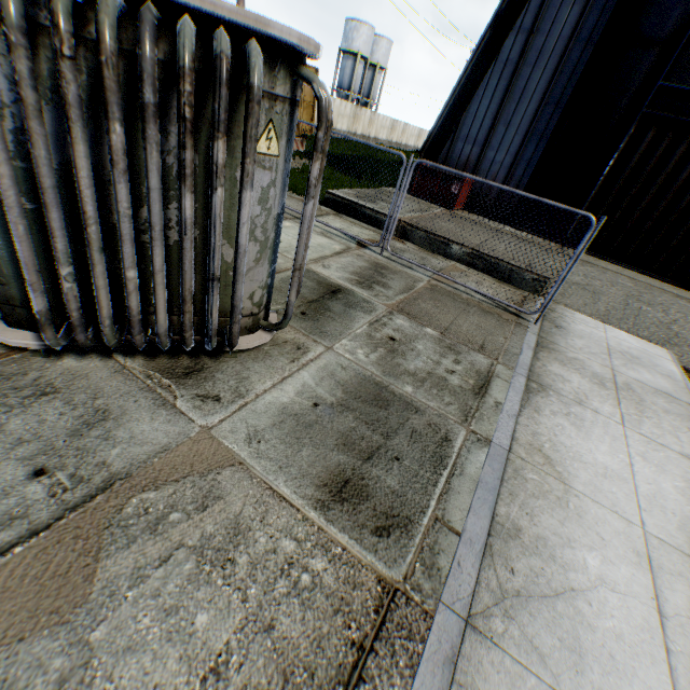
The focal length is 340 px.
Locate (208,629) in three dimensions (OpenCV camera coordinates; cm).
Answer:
(-78, 162, 197)

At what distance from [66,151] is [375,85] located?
6317cm

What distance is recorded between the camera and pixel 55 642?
1.78 metres

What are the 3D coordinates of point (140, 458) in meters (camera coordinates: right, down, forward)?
(-1.60, 0.89, 2.70)

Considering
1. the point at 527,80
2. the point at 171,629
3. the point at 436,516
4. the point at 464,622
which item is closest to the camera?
the point at 171,629

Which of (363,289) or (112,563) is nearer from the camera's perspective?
(112,563)

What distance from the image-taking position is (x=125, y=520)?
232cm

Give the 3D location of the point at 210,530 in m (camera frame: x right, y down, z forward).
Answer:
(-0.93, 1.29, 2.40)

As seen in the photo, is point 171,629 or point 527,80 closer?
point 171,629

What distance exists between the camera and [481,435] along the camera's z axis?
154 inches

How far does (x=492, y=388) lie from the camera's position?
474 cm

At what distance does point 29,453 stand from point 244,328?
6.84 ft

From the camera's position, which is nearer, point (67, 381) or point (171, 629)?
point (171, 629)

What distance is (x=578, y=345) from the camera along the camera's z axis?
6.75 meters

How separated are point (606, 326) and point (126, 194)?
962 cm

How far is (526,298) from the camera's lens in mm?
8406

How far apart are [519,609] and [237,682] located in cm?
193

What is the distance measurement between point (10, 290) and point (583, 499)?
5731 mm

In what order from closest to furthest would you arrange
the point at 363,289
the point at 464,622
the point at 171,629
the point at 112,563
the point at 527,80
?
the point at 171,629 < the point at 112,563 < the point at 464,622 < the point at 363,289 < the point at 527,80

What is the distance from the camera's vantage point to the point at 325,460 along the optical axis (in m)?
3.10

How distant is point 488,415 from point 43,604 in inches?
164

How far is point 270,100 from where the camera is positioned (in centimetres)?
278

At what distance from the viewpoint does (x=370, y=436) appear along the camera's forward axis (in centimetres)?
348
